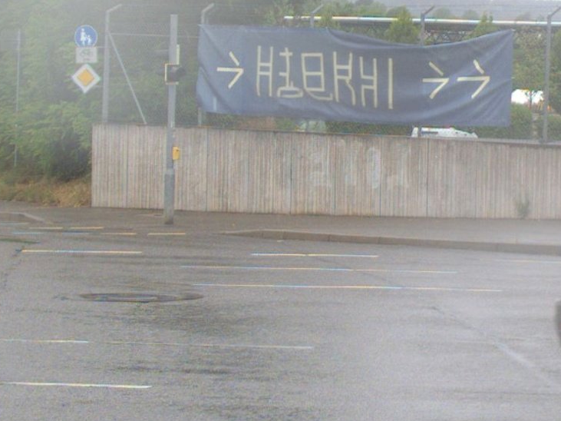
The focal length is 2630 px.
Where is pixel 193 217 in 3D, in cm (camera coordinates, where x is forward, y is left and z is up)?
(4151, 136, -11)

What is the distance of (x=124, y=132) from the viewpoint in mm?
46931

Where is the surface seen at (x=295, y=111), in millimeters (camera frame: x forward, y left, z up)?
(44148, -243, 1656)

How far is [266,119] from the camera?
49196 mm

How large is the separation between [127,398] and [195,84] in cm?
2675

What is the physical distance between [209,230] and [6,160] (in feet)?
82.4

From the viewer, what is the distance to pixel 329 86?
4355 cm

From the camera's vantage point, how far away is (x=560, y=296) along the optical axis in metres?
12.4

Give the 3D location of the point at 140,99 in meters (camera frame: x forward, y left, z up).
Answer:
(49.34, 2.61, 2.07)

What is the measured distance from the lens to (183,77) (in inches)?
1933

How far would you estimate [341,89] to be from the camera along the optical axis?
43.4m

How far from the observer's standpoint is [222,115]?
49.2 meters

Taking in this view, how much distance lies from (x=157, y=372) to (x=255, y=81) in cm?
2875

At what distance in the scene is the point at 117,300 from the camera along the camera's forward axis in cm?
2322

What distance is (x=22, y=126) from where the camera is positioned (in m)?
59.5
